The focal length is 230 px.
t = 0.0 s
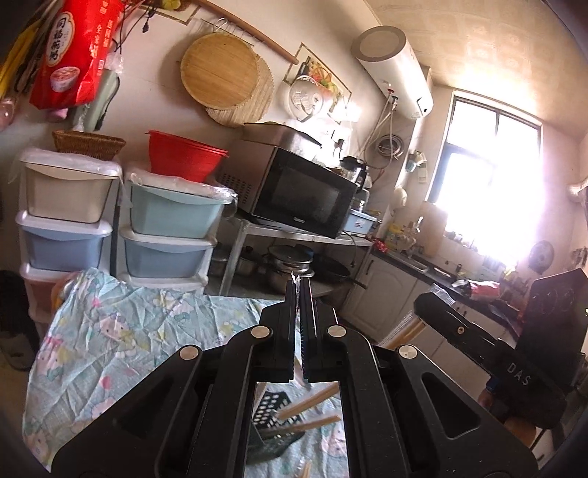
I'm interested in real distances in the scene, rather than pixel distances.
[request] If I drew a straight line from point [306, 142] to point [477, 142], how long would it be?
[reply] about 210 cm
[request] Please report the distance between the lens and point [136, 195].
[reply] about 50 cm
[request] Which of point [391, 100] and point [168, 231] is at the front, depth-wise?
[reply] point [168, 231]
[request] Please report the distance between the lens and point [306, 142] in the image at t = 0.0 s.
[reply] about 80 cm
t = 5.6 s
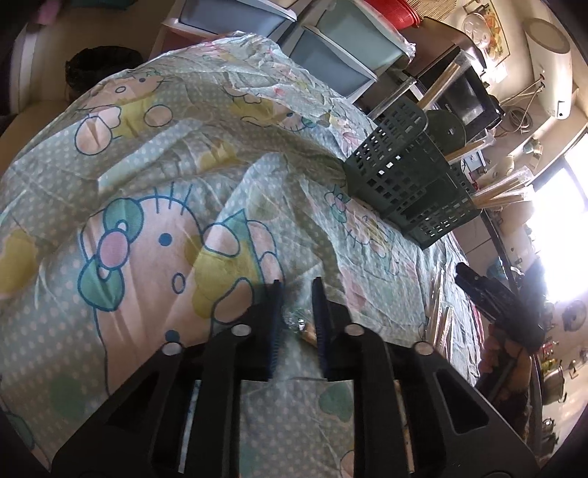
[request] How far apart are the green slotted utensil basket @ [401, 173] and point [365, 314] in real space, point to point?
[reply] about 15 cm
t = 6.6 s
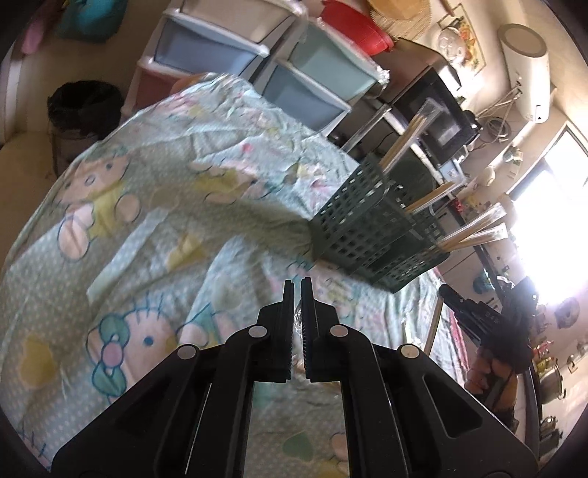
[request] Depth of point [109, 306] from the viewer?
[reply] about 10 cm
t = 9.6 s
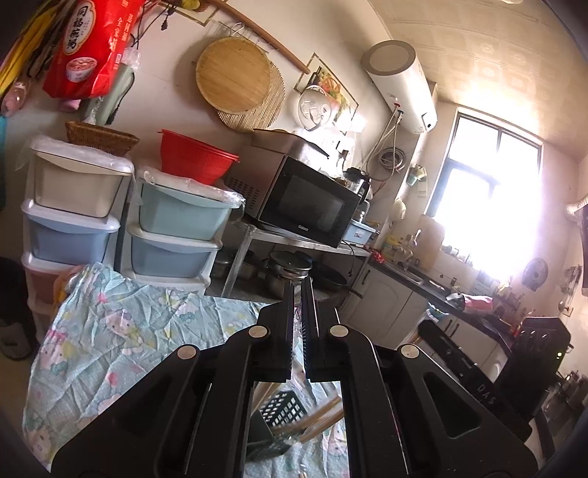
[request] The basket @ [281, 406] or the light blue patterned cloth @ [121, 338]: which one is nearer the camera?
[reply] the basket
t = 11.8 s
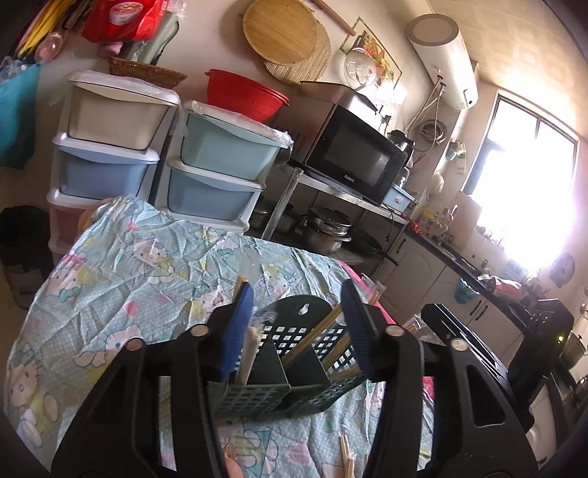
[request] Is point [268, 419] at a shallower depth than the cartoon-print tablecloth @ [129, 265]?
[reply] yep
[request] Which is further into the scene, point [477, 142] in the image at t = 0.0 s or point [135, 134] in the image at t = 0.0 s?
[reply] point [477, 142] in the image at t = 0.0 s
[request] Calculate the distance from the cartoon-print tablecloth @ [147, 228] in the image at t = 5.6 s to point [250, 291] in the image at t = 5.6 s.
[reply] about 6 cm
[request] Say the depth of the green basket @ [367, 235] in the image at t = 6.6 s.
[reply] about 24 cm
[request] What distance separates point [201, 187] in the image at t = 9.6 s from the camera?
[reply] about 59 cm
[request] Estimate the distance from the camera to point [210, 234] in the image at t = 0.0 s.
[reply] about 74 cm
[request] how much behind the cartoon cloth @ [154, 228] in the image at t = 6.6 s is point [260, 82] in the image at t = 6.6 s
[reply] about 43 cm
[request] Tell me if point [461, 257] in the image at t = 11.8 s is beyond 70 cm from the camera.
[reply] yep
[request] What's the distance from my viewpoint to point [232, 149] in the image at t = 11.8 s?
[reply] about 58 cm
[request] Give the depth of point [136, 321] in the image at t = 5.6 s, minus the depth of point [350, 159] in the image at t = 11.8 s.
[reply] -72 cm
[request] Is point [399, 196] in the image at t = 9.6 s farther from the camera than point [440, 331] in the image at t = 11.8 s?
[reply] yep
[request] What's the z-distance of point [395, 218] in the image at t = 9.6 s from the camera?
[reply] about 190 cm
